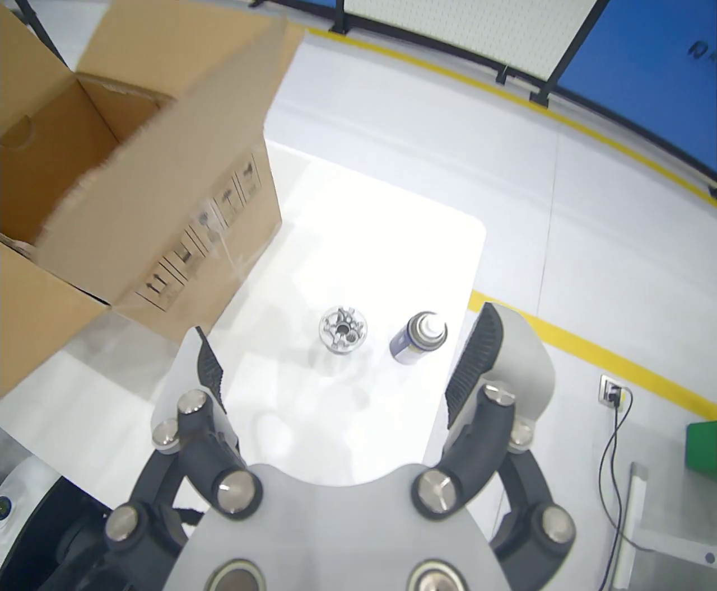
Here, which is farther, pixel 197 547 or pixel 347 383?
pixel 347 383

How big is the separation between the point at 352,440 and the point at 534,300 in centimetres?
116.1

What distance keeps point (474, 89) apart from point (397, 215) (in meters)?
1.93

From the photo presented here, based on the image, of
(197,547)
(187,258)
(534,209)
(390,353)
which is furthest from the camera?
(534,209)

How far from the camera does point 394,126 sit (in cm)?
149.5

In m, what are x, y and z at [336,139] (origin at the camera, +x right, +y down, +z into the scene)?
(-0.065, -0.863, 1.419)

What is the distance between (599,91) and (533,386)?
247.3 cm

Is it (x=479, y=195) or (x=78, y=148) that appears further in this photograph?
(x=479, y=195)

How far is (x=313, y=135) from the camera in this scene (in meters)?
1.42

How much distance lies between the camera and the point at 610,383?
1029 millimetres

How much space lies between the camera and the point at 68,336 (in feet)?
0.64

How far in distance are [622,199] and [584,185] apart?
25.6cm

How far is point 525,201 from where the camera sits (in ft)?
4.49

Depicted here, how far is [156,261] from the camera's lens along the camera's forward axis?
9.32 inches

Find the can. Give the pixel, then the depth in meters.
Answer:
(417, 338), 0.292 meters

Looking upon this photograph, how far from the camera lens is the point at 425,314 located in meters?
0.29

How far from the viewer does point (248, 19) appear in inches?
11.38

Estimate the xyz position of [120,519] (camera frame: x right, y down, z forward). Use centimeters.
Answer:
(-5.5, 5.2, 6.2)
